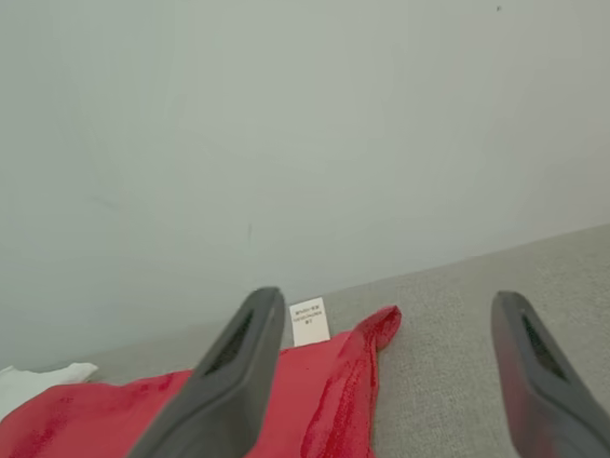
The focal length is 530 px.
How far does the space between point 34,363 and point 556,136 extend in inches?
30.82

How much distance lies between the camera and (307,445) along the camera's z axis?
10.15 inches

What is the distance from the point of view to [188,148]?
68.4cm

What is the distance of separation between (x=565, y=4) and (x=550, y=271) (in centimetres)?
37.7

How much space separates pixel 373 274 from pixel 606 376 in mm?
475

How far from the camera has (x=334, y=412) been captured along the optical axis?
269mm

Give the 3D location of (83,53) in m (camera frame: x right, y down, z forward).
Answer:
(-0.251, -0.200, 0.650)

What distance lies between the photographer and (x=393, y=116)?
2.142 feet

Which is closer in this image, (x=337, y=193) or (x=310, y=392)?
(x=310, y=392)

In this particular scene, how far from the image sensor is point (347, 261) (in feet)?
2.406

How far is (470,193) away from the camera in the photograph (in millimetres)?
687

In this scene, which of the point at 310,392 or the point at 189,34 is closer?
the point at 310,392

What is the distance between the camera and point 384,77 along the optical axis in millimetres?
636

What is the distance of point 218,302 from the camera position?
2.509ft

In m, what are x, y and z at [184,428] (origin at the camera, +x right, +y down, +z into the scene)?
(-0.017, 0.029, 0.079)

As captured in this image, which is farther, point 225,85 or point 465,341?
point 225,85

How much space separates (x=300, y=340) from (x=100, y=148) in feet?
1.420

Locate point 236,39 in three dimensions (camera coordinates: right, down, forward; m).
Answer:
(-0.078, -0.218, 0.632)

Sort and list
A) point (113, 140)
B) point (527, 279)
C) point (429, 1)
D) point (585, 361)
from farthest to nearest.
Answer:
point (113, 140) → point (429, 1) → point (527, 279) → point (585, 361)

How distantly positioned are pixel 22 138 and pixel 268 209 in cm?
30.0

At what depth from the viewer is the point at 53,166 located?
701mm

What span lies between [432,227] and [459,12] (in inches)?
10.80

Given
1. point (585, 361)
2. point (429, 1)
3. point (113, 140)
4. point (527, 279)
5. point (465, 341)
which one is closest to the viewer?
point (585, 361)
